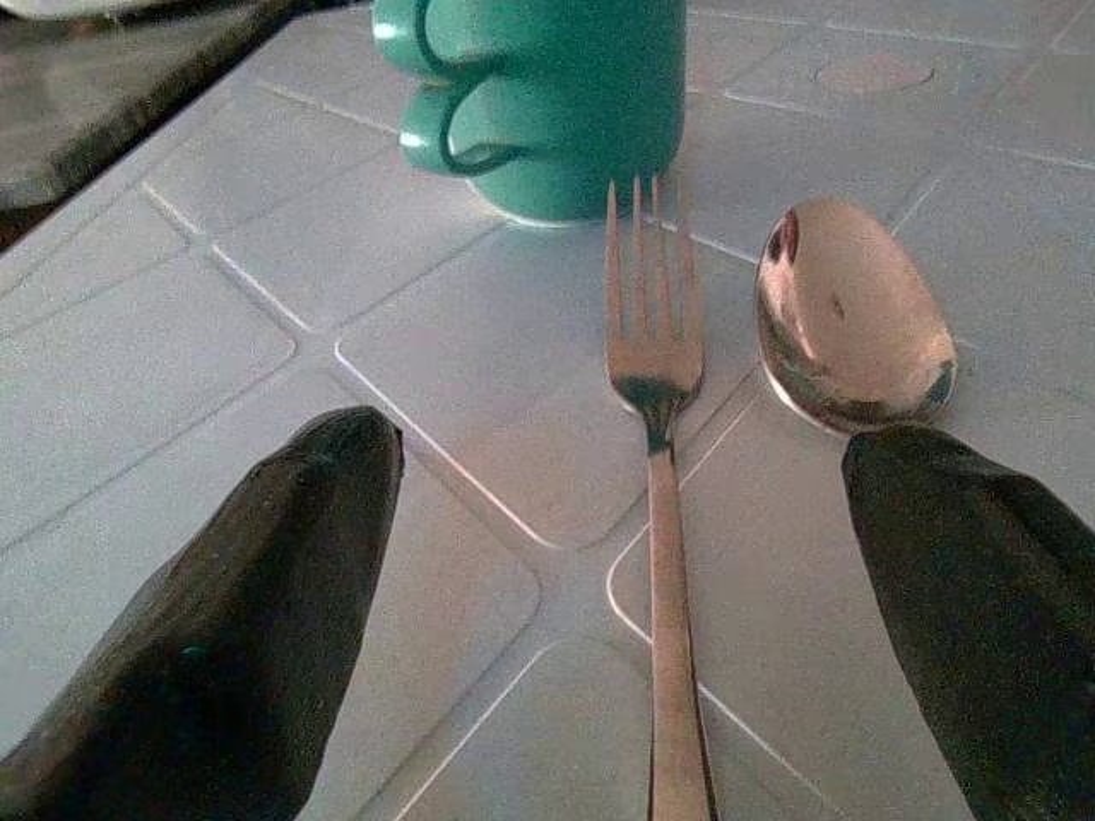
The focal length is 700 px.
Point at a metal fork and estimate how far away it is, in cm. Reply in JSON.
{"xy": [659, 445], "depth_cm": 14.5}
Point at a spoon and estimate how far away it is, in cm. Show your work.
Position in the image: (851, 312)
Edges: (758, 330), (933, 299)
Size in the image = √((933 − 758)² + (330 − 299)²) = 178 px
Real size ≈ 3.7 cm
Distance from the camera = focal length × real size ÷ size in the image = 700 × 3.7 ÷ 178 = 14.6 cm
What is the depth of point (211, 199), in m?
0.287
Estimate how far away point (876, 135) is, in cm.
24.9
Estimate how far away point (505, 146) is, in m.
0.194
